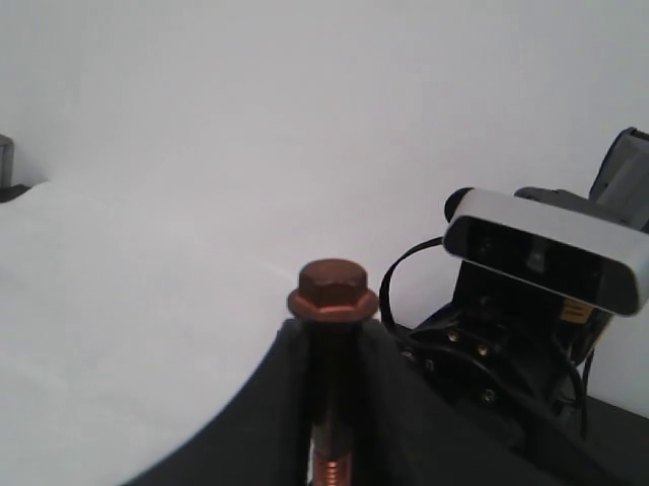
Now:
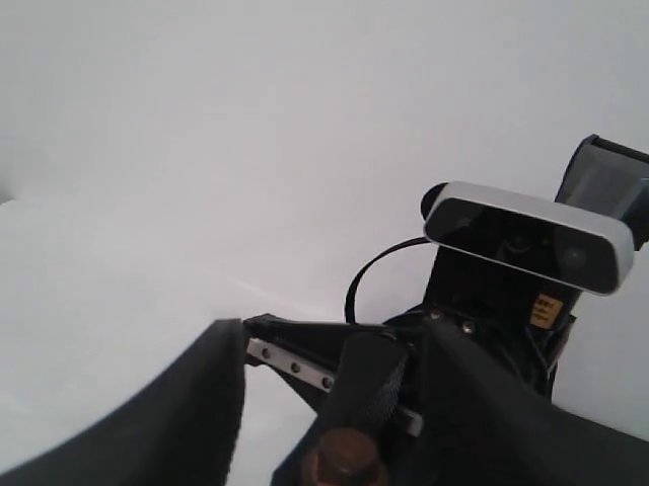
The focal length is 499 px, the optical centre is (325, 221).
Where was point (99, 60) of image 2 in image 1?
[138, 41]
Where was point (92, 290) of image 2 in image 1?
[132, 267]
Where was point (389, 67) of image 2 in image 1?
[428, 44]
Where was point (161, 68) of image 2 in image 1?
[198, 48]
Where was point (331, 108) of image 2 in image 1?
[367, 88]
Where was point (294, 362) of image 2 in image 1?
moved
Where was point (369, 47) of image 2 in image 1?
[408, 24]
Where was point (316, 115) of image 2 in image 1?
[352, 95]
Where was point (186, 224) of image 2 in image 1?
[221, 204]
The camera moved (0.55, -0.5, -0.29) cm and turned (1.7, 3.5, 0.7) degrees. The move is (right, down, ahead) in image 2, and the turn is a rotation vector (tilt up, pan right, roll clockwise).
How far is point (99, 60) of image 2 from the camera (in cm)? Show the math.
Match in image 1: (138, 41)
Lens distortion: small
With the camera's turn undone = (138, 41) rotated by (-1.7, -3.5, -0.7) degrees = (102, 56)
Parallax in y = 56 - 60 = -4 px, too small to triangulate
Depth by eye ≈ 71.8 cm
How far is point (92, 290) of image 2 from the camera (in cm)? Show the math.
Match in image 1: (132, 267)
Lens distortion: small
With the camera's turn undone = (132, 267) rotated by (-1.7, -3.5, -0.7) degrees = (96, 286)
Parallax in x = 96 - 92 = 4 px, too small to triangulate
Depth by eye ≈ 67.6 cm
